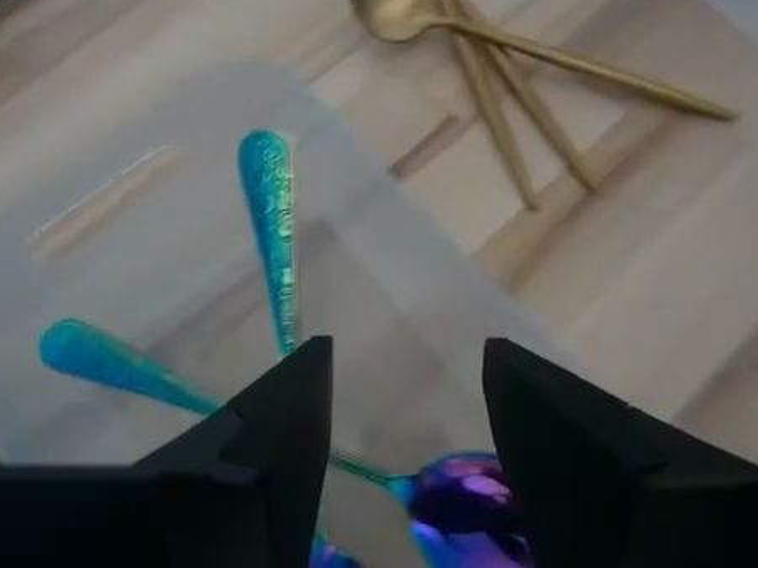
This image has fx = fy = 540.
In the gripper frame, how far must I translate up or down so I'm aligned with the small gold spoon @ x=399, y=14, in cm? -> up 8.2
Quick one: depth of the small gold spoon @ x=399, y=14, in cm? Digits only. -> 25.1
